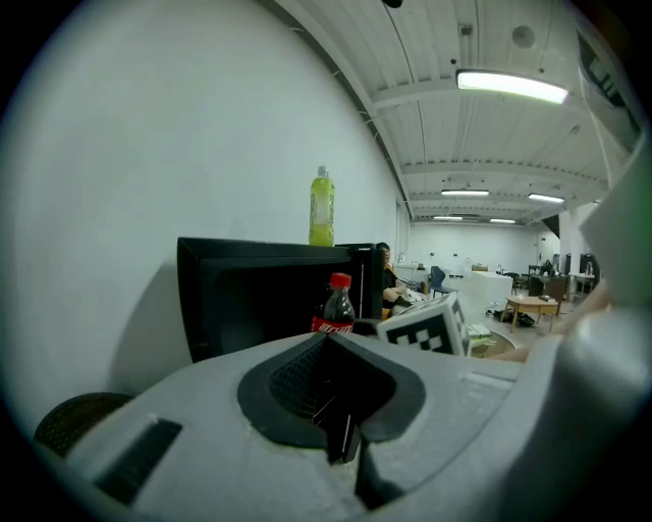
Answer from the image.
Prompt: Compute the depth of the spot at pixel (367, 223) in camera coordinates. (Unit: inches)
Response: 66.9 in

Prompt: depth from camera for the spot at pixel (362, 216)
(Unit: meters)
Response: 1.556 m

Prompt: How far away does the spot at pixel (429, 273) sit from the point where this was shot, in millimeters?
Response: 2769 mm

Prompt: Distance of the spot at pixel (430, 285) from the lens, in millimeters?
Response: 2656 mm

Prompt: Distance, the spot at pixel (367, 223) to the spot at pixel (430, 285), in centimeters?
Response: 206.9 cm

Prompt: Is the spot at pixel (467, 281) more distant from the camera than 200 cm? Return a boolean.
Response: true

